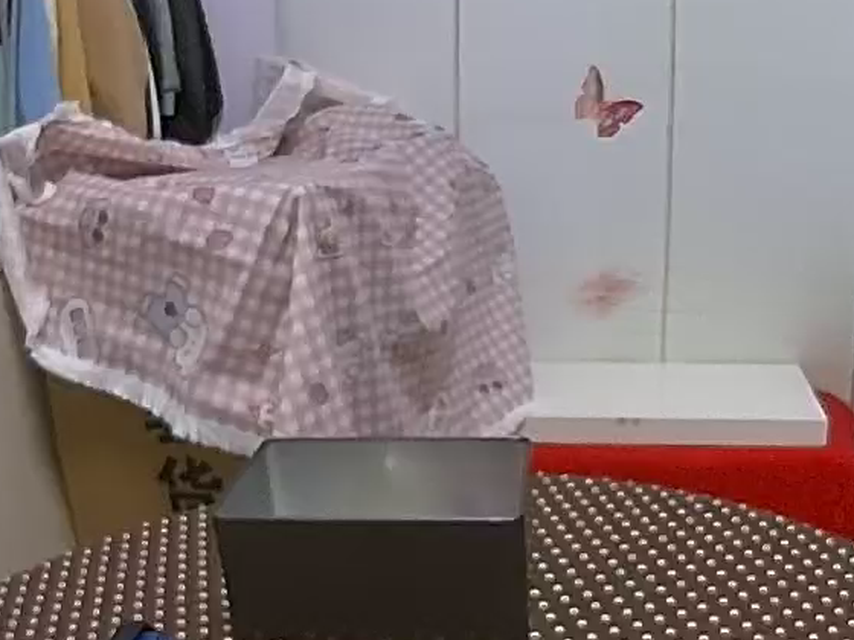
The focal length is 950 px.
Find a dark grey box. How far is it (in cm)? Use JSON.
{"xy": [339, 541], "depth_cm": 41.2}
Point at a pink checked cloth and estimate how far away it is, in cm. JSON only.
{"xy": [305, 273], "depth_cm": 105.8}
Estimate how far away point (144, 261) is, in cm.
109.7
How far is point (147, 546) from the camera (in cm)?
52.5
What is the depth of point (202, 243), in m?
1.066
